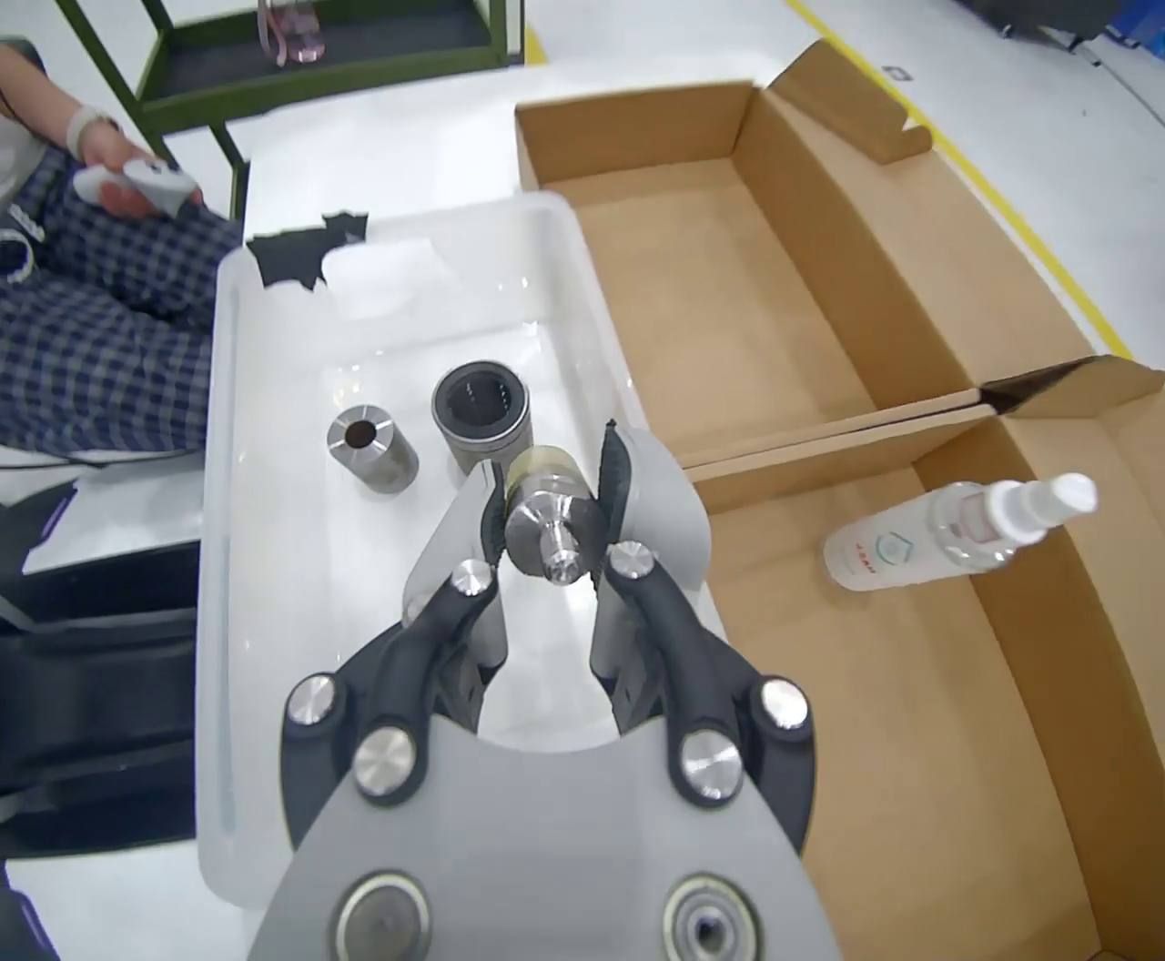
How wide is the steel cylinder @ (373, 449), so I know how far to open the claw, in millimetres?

36 millimetres

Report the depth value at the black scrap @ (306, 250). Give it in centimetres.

24 centimetres

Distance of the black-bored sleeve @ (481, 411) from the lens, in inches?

10 inches

